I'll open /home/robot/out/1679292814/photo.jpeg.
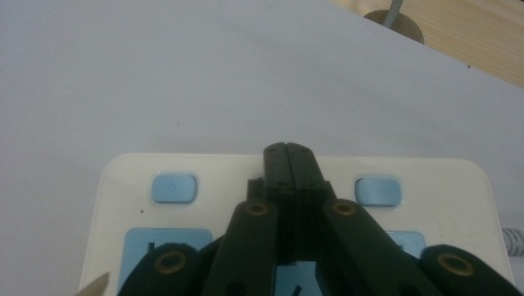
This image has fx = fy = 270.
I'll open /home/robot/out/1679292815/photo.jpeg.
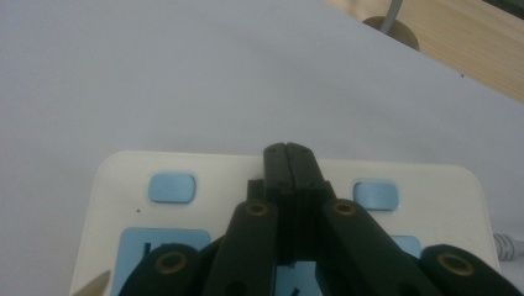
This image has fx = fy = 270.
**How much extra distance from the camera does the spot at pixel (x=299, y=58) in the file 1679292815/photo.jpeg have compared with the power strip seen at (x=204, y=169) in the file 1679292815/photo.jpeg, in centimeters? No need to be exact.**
5 centimeters

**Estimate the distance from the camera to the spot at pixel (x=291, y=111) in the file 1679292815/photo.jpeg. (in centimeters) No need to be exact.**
15 centimeters

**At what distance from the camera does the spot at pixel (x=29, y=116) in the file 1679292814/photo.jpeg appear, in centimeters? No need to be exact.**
15 centimeters

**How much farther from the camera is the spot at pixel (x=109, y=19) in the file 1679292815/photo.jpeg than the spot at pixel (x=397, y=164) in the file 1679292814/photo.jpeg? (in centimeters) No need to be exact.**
5 centimeters

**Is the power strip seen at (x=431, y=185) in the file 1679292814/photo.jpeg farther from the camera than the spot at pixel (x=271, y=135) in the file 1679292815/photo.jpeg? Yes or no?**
no

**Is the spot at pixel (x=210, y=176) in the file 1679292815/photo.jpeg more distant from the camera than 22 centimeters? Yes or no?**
no

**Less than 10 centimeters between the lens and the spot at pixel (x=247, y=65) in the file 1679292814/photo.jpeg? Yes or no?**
no

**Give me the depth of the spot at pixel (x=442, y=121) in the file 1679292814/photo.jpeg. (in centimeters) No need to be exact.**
15 centimeters

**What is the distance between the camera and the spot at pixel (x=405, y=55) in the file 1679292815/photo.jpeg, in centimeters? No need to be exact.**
17 centimeters

